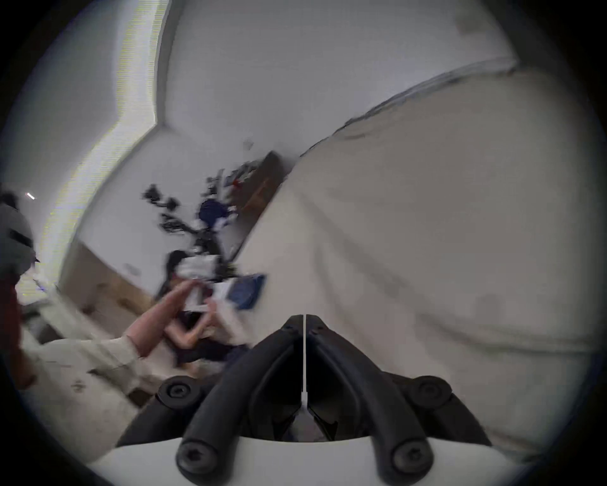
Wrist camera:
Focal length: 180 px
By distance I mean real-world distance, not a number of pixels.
The point at <425, 323> and the point at <348, 269> are 21.8 centimeters apart.
Measured in 3D, the distance from the point at <386, 156> to the point at <410, 346> is 58.8 centimeters.
From the point at <253, 250> to the point at <324, 314> it is 70.6 centimeters.
